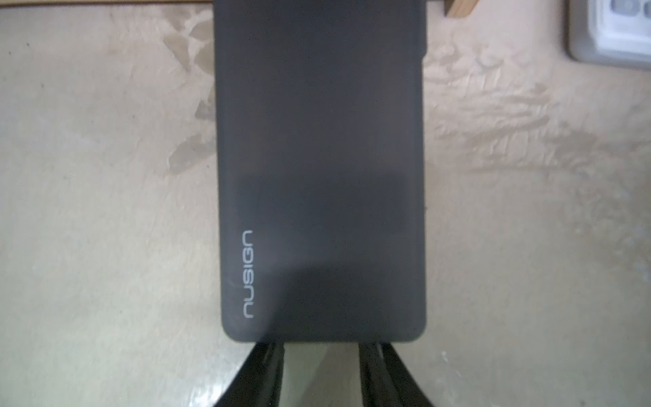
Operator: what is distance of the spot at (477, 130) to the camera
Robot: It's about 11.0 cm away.
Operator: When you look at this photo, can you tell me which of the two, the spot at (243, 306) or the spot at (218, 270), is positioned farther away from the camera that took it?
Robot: That would be the spot at (218, 270).
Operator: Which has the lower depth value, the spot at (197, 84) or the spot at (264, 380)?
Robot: Closer: the spot at (264, 380)
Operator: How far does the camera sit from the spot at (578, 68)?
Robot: The spot at (578, 68) sits about 11.2 cm away.
